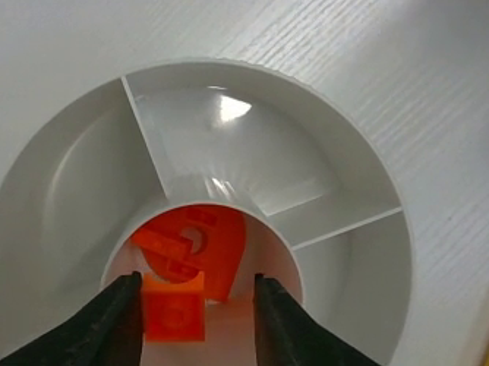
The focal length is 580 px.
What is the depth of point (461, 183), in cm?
29.2
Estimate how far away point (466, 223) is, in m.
0.295
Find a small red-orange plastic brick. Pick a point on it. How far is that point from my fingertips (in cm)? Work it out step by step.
Where the fingertips would meet: pixel (196, 288), depth: about 14.9 cm
Small red-orange plastic brick: pixel (173, 305), depth: about 15.8 cm
Ahead = object depth - fingertip depth = 15.8 - 14.9 = 0.9 cm
Right of the fingertips: about -0.7 cm
Down from the fingertips: about 0.6 cm
Total distance = sqrt(ahead^2 + right^2 + down^2) = sqrt(0.9^2 + (-0.7)^2 + 0.6^2) = 1.3 cm
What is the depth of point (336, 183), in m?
0.282
